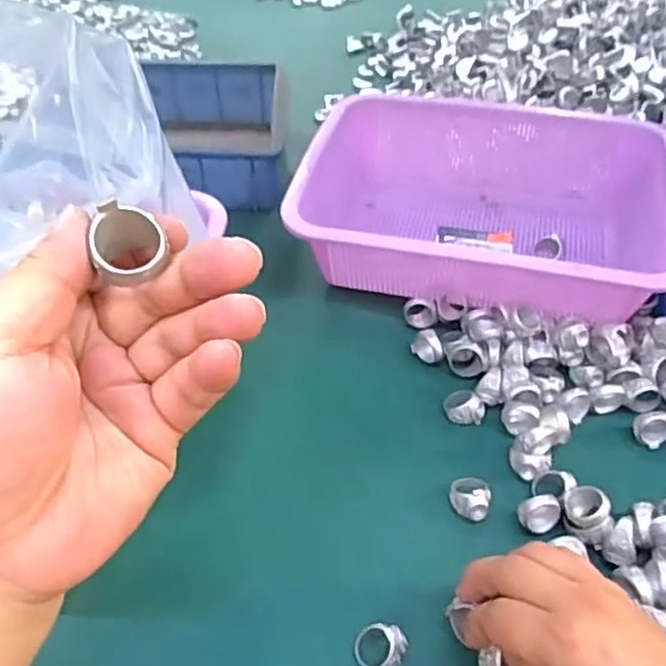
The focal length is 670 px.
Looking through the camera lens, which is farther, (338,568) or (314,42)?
(314,42)

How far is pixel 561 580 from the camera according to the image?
31.1cm

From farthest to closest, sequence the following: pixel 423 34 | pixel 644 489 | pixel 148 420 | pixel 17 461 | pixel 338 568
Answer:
1. pixel 423 34
2. pixel 644 489
3. pixel 338 568
4. pixel 148 420
5. pixel 17 461

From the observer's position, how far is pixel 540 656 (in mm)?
289

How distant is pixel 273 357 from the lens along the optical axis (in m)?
0.501

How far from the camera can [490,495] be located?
0.426 m

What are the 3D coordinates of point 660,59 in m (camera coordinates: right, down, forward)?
(0.348, -0.290, 0.711)

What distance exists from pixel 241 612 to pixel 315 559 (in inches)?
1.99

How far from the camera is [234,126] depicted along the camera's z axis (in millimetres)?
727

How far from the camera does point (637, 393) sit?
0.474m

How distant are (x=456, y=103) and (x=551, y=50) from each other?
138 millimetres

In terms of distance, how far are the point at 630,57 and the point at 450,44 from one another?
0.208 metres

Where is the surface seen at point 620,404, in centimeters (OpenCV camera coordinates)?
(20.3, 5.1, 47.2)

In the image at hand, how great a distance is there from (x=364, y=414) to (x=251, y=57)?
574 mm

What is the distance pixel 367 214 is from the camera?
62.5 centimetres

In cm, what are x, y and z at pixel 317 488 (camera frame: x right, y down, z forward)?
(-1.0, 9.9, 42.5)

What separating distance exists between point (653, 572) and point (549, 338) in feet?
0.594

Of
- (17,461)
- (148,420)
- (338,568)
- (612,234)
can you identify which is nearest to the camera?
(17,461)

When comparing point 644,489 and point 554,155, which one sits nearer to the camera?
point 644,489

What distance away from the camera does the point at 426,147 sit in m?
0.680

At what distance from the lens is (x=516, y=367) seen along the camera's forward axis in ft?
1.582

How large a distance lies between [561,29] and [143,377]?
695 millimetres

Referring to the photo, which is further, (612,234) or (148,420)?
(612,234)
